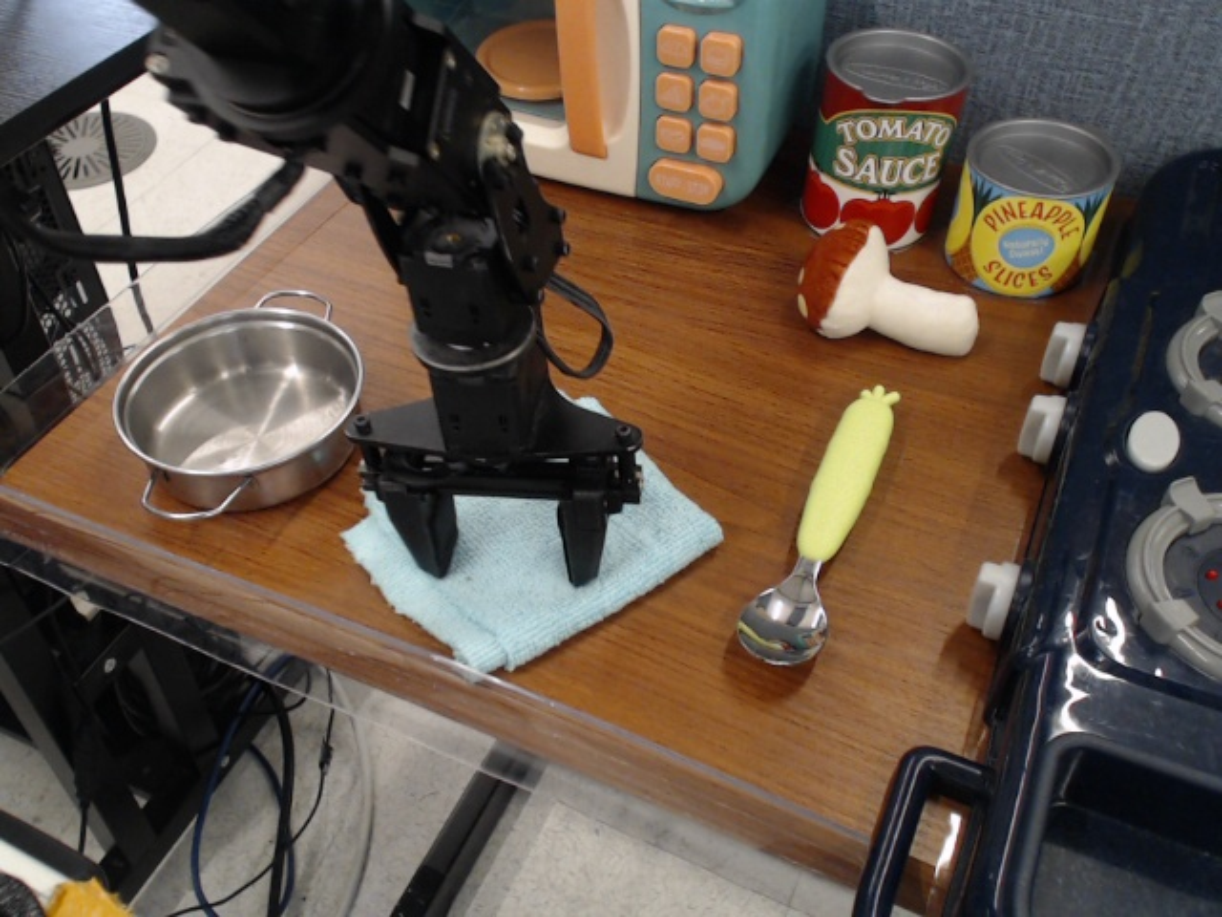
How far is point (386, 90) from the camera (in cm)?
26.3
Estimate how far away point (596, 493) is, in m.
0.39
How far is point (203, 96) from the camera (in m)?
0.24
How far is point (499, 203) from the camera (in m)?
0.31
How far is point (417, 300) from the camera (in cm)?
34.6
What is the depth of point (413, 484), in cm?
40.2
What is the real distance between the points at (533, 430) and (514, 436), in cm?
1.5
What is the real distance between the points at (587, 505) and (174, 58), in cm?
19.8
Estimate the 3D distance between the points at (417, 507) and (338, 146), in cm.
16.2
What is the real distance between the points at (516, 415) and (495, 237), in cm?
7.0
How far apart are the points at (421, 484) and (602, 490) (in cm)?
6.4
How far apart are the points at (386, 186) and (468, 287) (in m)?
0.04
